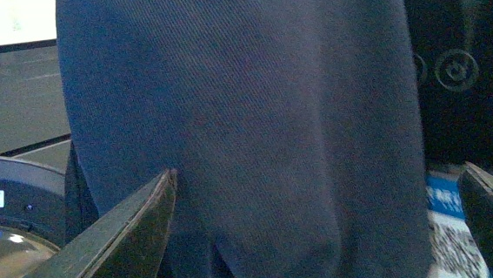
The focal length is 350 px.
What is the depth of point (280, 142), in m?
0.110
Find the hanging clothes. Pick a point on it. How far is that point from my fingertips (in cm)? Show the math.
Where the fingertips would meet: pixel (305, 174), depth ≈ 10.0 cm
Hanging clothes: pixel (236, 84), depth ≈ 10.3 cm
Forward = object depth − fingertip depth = 10.3 − 10.0 = 0.3 cm
Right of the fingertips ≈ -2.0 cm
Down from the fingertips ≈ -2.6 cm
Straight-line distance = √(forward² + right² + down²) = √(0.3² + (-2.0)² + (-2.6)²) = 3.3 cm
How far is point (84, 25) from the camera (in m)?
0.109
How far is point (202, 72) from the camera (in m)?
0.100
